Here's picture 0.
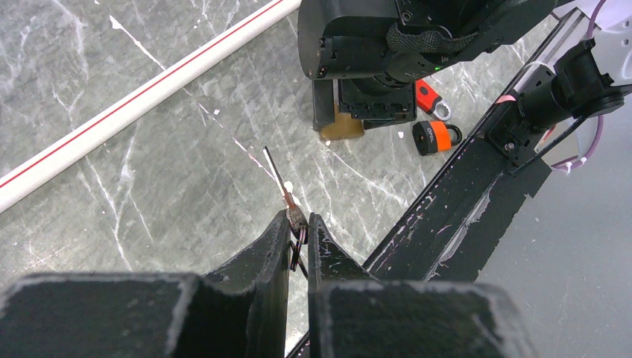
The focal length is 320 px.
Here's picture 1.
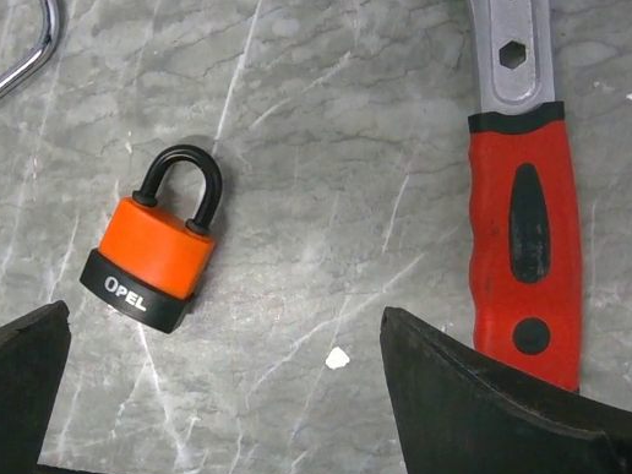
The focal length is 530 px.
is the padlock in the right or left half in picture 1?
Left
